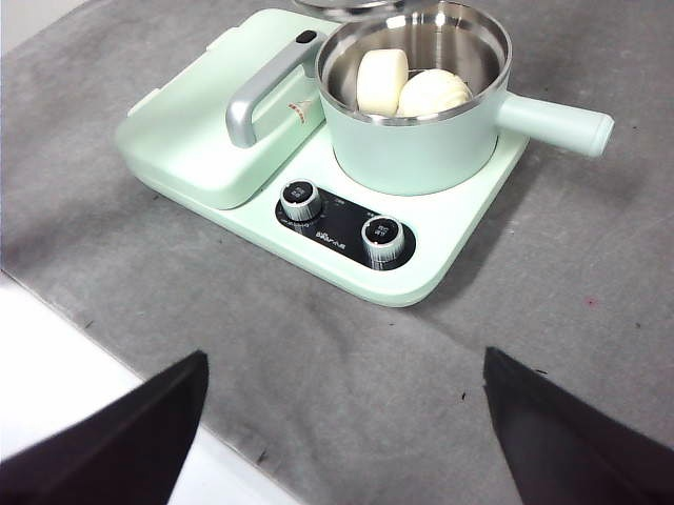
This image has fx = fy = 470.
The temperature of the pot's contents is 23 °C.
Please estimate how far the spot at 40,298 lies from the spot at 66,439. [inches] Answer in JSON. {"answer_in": 18.7}
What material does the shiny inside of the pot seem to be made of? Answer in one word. Metal
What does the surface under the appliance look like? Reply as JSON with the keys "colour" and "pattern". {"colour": "grey", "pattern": "mottled"}
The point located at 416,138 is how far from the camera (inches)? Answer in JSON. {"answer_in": 14.2}
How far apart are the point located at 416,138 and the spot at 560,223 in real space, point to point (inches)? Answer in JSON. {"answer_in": 7.0}
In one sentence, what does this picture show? A pale green tabletop cooker with two knobs holds an open pot containing two cream-coloured, bun-like items, with dark gripper fingers at the bottom of the view.
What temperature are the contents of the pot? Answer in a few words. 23 °C
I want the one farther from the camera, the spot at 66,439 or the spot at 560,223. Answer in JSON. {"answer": "spot at 560,223"}
